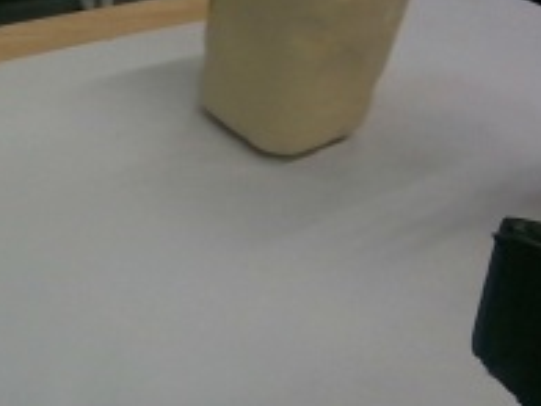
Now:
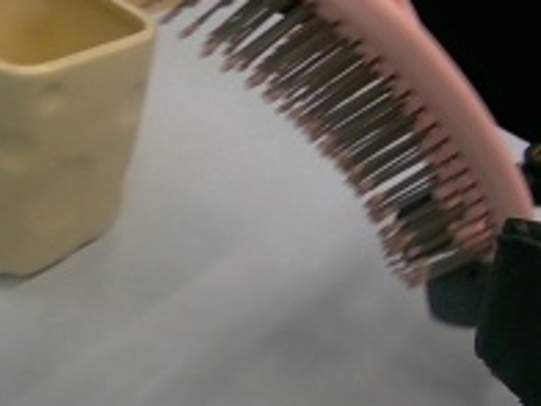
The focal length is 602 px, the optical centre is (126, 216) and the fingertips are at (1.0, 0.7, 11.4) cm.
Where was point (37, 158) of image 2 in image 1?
[326, 42]
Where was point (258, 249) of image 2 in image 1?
[506, 142]
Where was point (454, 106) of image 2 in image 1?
out of view
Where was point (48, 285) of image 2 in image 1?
[308, 167]
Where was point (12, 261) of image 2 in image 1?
[286, 139]
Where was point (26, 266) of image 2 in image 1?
[296, 146]
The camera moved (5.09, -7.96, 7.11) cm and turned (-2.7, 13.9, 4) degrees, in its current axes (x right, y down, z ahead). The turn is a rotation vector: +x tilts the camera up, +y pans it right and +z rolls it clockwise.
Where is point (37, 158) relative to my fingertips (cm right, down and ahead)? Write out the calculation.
Match in image 1: (326, 42)
Lens distortion: small
Without the rotation = (326, 42) rotated by (2.7, -13.9, -4) degrees = (162, 11)
Parallax in y = 11 - 158 = -147 px
Pixels from centre = 11 - 216 = -205 px
Depth = (focal length * move down - pixels from centre * move ahead) / parallax = (602 * (-7.96) - (-205) * 7.11) / (-147) = (-4791.92 - (-1457.55)) / (-147) = -3334.37 / (-147) = 22.7 cm
Right of the camera = (x - centre x) * depth / focal length = (37 - 126) * 22.7 / 602 = -3.4 cm
Down from the camera = (y - centre y) * depth / focal length = (158 - 216) * 22.7 / 602 = -2.2 cm
Offset = (right, down, depth) - fingertips = (-3.4, -2.2, 22.7) - (1.0, 0.7, 11.4) = (-4.4, -2.9, 11.3) cm
If I closed now, would that point be between the fingertips? no
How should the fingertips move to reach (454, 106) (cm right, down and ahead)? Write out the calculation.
Match in image 1: out of view, so can't triangulate
Depth by eye ≈ 11.5 cm
Right of the camera = (x - centre x) * depth / focal length = (454 - 126) * 11.5 / 602 = 6.3 cm
Down from the camera = (y - centre y) * depth / focal length = (106 - 216) * 11.5 / 602 = -2.1 cm
Offset = (right, down, depth) - fingertips = (6.3, -2.1, 11.5) - (1.0, 0.7, 11.4) = (5.3, -2.8, 0.1) cm
If I closed now, would that point be between the fingertips? no
